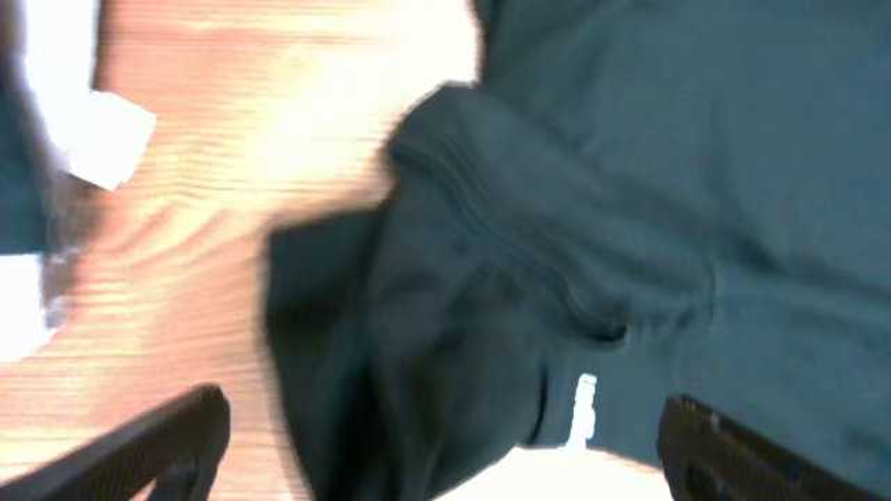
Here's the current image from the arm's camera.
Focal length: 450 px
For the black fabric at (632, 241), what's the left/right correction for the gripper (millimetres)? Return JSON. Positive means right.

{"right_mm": 103}

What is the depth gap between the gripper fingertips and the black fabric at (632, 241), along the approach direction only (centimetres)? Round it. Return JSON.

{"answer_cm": 16}

